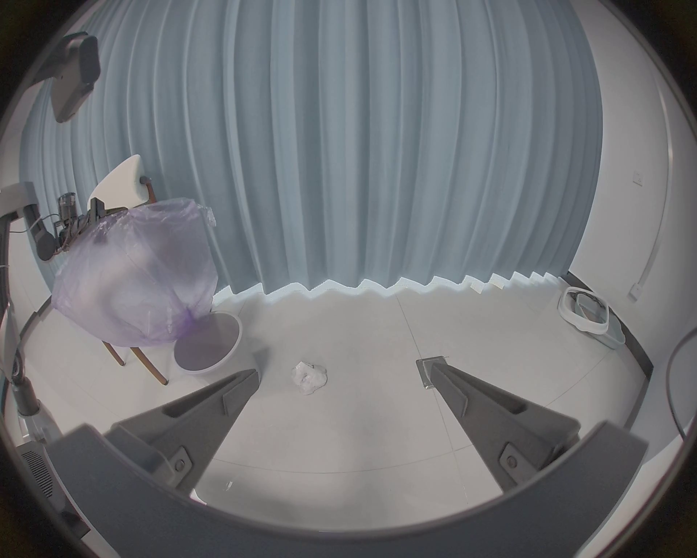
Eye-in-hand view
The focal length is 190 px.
Question: how far is pixel (245,267) from pixel (298,225) in real life
(Unit: inches) No need to be exact. Say it as you would aloud.
Answer: Fifteen inches

Question: Quick one: pixel (433,161) or pixel (384,112), which is farther out from the camera?
Answer: Pixel (433,161)

Question: Tell me how far into the scene pixel (333,406) sits, measured from the camera. (Unit: inches) No need to be exact. Say it as you would aloud.
Answer: Twenty inches

Question: Depth of pixel (245,267) from the viewer in inches? No need to be exact. Say it as you would aloud.
Answer: Thirty-four inches

